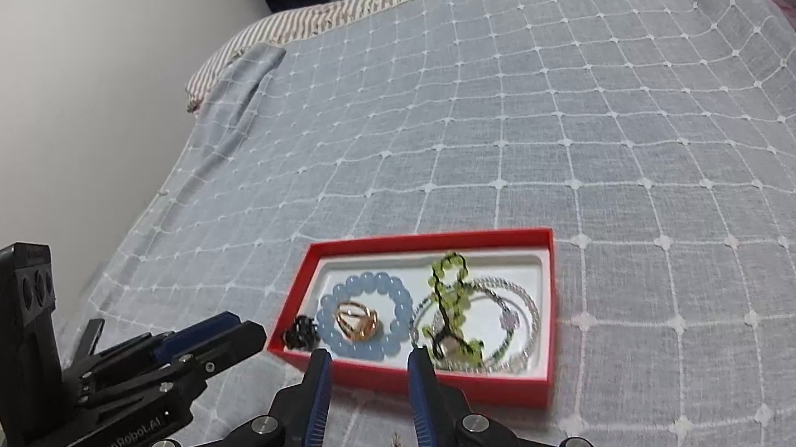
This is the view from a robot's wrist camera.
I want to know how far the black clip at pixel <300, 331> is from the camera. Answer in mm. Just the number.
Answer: 226
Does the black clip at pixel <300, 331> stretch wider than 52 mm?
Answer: no
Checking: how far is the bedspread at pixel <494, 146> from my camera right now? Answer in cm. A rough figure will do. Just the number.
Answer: 35
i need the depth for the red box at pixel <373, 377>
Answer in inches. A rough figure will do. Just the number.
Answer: 8
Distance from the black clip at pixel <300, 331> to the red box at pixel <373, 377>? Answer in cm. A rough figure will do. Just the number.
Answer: 6
